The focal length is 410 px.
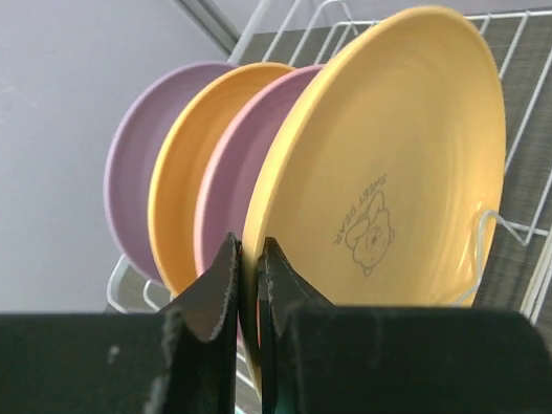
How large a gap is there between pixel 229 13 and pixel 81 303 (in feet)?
1.478

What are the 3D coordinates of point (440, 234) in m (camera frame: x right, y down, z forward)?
(0.093, 0.015, 0.235)

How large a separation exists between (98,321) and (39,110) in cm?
50.0

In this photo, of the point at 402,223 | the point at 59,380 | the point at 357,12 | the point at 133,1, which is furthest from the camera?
the point at 133,1

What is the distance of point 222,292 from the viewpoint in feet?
0.301

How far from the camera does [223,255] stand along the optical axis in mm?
120

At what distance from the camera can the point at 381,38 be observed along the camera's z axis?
0.152m

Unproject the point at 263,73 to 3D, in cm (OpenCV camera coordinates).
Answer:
(-0.9, -9.4, 28.8)

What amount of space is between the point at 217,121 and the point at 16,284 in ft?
1.182

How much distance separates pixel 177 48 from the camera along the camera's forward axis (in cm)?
56.1

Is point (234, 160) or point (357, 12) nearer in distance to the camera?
point (234, 160)

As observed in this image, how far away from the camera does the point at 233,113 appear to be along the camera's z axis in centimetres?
28.7

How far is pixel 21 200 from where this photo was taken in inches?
17.93

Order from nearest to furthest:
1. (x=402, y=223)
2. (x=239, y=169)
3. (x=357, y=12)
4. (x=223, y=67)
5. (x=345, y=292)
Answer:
(x=345, y=292) < (x=402, y=223) < (x=239, y=169) < (x=223, y=67) < (x=357, y=12)

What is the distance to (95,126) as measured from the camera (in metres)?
0.500

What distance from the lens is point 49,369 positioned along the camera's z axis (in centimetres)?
3.1

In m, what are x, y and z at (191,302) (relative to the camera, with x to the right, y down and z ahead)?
(-0.018, 0.020, 0.086)

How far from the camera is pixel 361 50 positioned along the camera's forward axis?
5.72 inches

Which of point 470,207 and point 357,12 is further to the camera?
point 357,12

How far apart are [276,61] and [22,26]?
0.292m

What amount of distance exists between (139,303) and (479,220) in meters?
0.402

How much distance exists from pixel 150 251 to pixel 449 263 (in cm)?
20.9

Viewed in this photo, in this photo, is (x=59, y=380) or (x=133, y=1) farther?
(x=133, y=1)
